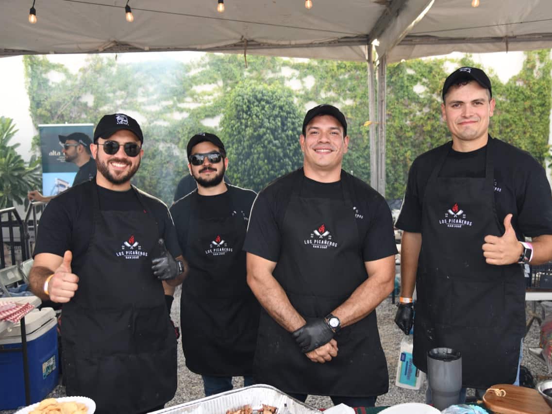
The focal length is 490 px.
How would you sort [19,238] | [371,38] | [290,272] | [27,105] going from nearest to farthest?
[290,272]
[371,38]
[19,238]
[27,105]

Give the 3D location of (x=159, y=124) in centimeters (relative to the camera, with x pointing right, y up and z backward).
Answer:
(-294, 210, -1252)

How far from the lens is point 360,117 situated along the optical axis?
12.5 metres

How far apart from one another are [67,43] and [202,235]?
3.57 meters

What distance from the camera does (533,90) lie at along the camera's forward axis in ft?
38.2

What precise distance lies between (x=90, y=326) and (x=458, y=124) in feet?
6.21

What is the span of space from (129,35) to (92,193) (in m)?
3.47

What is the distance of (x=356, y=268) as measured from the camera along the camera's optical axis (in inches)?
88.3

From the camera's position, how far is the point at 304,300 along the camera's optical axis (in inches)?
87.2

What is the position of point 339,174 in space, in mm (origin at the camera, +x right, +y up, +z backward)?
(303, 156, -2357)

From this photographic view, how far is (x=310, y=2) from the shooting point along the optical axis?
425cm

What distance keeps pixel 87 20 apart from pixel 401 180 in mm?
9097

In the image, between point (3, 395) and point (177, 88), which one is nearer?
point (3, 395)

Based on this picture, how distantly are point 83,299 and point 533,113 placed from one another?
12.2 m

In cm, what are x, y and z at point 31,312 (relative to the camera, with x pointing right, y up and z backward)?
(-190, -82, -386)

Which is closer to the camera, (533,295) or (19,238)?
(533,295)

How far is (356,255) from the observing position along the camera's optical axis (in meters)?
2.25

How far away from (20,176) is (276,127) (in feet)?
20.0

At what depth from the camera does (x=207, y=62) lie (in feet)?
40.9

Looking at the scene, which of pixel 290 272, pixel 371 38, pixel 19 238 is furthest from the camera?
pixel 19 238

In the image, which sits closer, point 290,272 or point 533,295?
point 290,272

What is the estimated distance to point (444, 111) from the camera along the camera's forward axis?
241 cm

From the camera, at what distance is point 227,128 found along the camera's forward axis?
12.5m
